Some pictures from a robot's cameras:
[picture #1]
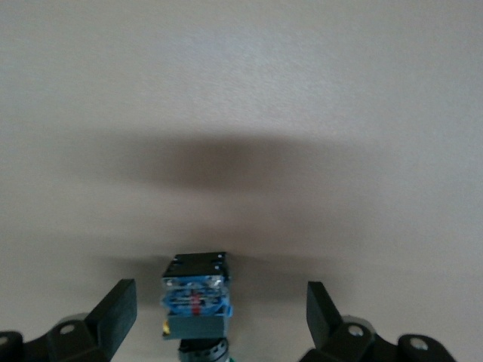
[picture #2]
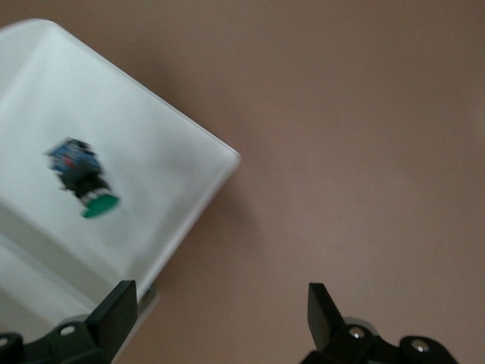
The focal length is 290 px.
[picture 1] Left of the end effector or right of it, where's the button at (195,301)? left
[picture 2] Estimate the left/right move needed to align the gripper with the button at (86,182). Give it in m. left by 0.150 m
